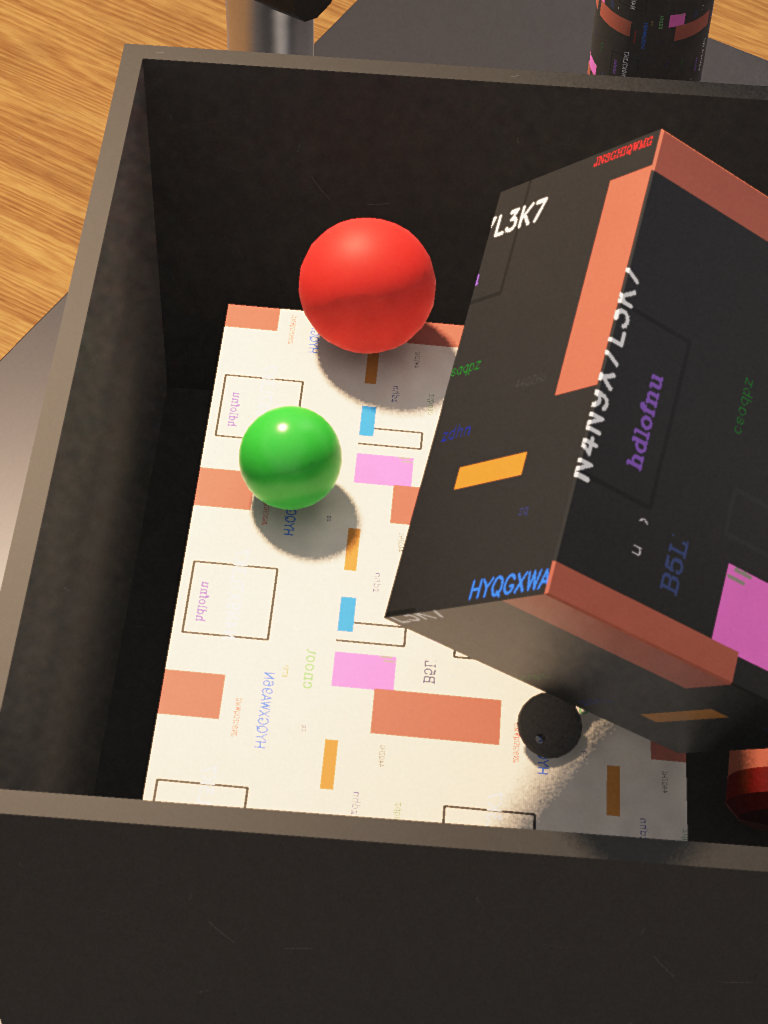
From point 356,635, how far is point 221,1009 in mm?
154

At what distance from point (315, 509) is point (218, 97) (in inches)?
8.10

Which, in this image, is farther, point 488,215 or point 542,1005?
point 488,215

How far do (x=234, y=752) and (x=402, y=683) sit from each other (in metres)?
0.073

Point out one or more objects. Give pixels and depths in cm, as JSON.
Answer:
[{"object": "ball", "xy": [290, 457], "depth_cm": 90.6}]

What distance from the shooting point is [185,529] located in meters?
1.109

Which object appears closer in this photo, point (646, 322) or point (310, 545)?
point (646, 322)

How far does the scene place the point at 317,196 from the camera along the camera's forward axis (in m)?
1.056

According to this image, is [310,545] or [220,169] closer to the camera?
[310,545]

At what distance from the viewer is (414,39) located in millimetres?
1354

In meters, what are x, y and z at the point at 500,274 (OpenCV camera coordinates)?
(0.043, -0.087, 0.826)

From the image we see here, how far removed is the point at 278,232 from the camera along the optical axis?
1.076m

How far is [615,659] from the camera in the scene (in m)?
0.769

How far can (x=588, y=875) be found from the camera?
2.481ft

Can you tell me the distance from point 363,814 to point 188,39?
1.581 m

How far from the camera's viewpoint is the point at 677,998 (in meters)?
0.819

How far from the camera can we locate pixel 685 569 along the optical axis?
2.478 feet

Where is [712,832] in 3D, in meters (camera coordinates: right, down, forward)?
(0.147, 0.143, 1.007)
